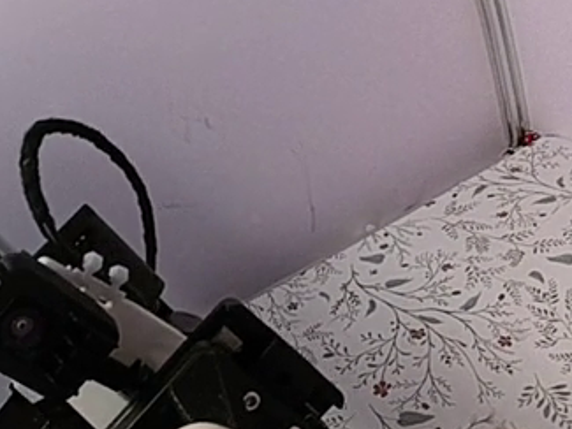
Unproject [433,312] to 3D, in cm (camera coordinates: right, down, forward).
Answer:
(15.5, 9.8, 60.7)

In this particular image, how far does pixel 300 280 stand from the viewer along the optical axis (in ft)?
2.404

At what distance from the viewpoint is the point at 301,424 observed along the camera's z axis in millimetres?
207

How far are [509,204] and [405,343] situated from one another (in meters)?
0.256

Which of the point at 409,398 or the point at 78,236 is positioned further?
the point at 409,398

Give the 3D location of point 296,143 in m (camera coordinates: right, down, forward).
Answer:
(0.014, -0.091, 0.769)

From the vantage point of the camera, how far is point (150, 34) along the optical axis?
0.651 metres

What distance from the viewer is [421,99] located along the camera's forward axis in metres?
0.821

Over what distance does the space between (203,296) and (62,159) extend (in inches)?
10.39

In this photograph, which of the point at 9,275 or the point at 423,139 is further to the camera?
the point at 423,139

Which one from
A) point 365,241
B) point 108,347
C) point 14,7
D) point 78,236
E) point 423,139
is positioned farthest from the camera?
point 423,139

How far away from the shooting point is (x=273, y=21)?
702 mm

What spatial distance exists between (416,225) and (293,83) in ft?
0.764

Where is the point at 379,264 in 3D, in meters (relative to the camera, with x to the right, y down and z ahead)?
(0.111, 0.058, 0.706)

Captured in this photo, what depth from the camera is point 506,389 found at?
1.605 feet

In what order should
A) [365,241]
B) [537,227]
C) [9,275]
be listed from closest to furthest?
[9,275]
[537,227]
[365,241]

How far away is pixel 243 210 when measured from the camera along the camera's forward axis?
30.36 inches

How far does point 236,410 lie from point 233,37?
1.887 feet

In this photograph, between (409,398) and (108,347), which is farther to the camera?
(409,398)

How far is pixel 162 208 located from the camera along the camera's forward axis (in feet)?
2.381

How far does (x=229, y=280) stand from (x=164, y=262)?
9.4 centimetres

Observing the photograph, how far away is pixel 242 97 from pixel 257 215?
0.514 feet

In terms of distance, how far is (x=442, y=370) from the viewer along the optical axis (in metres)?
0.534
